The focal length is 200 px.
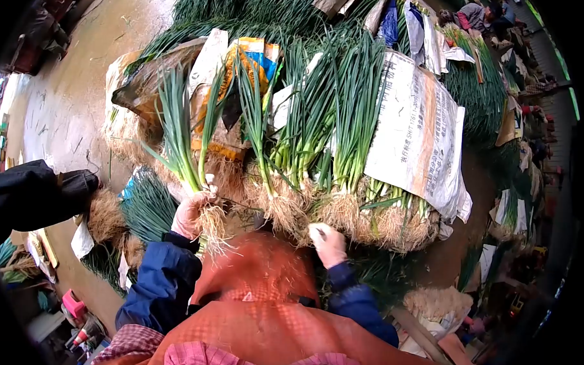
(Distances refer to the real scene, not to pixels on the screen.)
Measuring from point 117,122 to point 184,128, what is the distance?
59.8cm

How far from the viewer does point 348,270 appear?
38.2 centimetres

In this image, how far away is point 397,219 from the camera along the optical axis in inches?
18.97

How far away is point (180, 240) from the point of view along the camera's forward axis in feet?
1.008

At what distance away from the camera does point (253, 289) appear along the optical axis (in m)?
0.384

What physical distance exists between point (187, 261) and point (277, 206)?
30.9 centimetres

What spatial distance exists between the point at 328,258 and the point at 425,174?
38.1cm

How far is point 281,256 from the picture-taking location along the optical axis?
56.2 cm

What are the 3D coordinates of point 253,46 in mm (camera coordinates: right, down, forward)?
(-145, -523, 621)

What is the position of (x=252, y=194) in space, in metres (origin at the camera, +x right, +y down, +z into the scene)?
(-0.139, 0.044, 0.683)

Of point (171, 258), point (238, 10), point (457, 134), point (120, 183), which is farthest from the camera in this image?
point (120, 183)

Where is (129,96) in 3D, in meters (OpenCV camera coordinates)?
(-0.599, -0.311, 0.490)

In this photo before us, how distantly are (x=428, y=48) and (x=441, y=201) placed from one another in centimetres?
120.0

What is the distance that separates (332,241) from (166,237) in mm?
346

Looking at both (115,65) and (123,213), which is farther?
(123,213)

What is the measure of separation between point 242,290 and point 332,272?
0.197 m

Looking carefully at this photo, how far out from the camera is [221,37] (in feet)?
2.166

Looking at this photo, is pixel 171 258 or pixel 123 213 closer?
pixel 171 258

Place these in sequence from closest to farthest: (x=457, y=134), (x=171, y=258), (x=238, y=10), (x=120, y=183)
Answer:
(x=171, y=258)
(x=457, y=134)
(x=238, y=10)
(x=120, y=183)

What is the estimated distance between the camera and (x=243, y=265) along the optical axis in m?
0.472

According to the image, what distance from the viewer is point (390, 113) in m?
0.532

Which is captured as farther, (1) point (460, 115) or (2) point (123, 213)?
(2) point (123, 213)

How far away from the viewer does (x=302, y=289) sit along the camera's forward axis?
0.441 m
